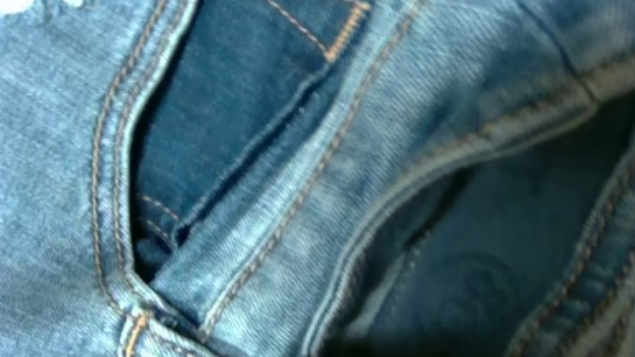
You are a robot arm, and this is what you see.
When the spot at pixel column 55, row 55 and the spot at pixel column 570, row 28 are compared by camera distance, the farther is the spot at pixel column 55, row 55.
The segment joining the spot at pixel column 55, row 55 and the spot at pixel column 185, row 158 has a length of 4.1 centimeters.
By my estimate, the spot at pixel column 104, row 305 is 11.4 centimeters from the camera.
Checking the spot at pixel column 545, row 106 against the spot at pixel column 83, row 35, the farther from the camera turns out to be the spot at pixel column 83, row 35.
The spot at pixel column 185, row 158 has a depth from the camera of 11.7 centimeters.
The z-distance from the camera to the spot at pixel column 181, row 92 is 11.9 centimeters.
The spot at pixel column 83, row 35 and the spot at pixel column 104, row 305 sit about 6.2 centimeters from each other.
